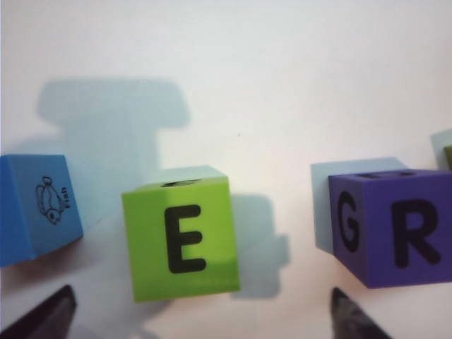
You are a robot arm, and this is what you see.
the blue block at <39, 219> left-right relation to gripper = left
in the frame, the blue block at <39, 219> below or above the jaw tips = above
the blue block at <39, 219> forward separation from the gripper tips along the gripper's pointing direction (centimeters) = 6.0
